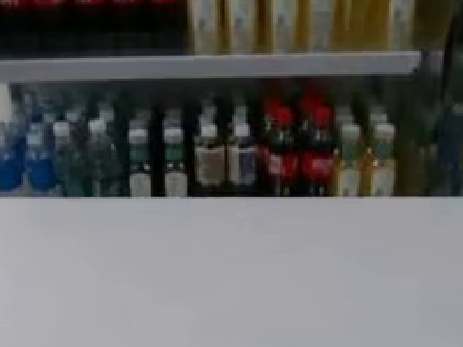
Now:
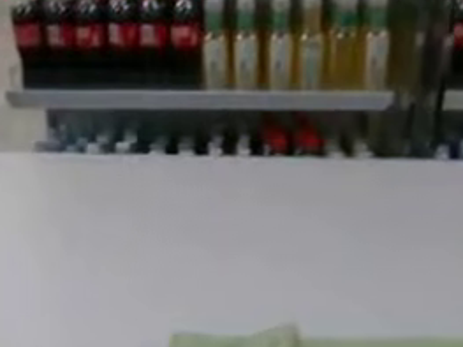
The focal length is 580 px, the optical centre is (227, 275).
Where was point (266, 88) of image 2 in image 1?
[267, 51]
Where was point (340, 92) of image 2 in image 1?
[356, 53]
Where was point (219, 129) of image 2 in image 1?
[211, 99]
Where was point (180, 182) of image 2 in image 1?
[164, 258]
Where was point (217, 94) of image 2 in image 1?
[208, 59]
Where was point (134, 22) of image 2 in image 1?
out of view
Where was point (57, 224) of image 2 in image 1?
out of view
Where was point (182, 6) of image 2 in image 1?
out of view
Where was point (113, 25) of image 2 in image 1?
out of view
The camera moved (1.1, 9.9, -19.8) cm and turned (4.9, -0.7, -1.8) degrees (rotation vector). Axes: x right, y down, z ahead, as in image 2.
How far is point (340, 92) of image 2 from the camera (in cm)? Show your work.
In image 1: (356, 53)
Lens distortion: small
With the camera's turn undone = (356, 53) rotated by (-4.9, 0.7, 1.8) degrees = (366, 112)
Disparity in x = 366 − 340 = 26 px
Pixels from centre = 366 − 227 = 139 px
Depth = (focal length × move right − pixels from centre × move ahead) / disparity = (580 × 1.1 − 139 × (-19.8)) / 26 = (638 − (-2752.2)) / 26 = 3390.2 / 26 = 130.4 cm
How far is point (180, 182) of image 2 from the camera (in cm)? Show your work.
In image 1: (164, 258)
Lens distortion: small
With the camera's turn undone = (164, 258) rotated by (-4.9, 0.7, 1.8) degrees = (171, 306)
Disparity in y = 306 − 182 = 124 px
Pixels from centre = 306 − 275 = 31 px
Depth = (focal length × move down − pixels from centre × move ahead) / disparity = (580 × 9.9 − 31 × (-19.8)) / 124 = (5742 − (-613.8)) / 124 = 6355.8 / 124 = 51.3 cm
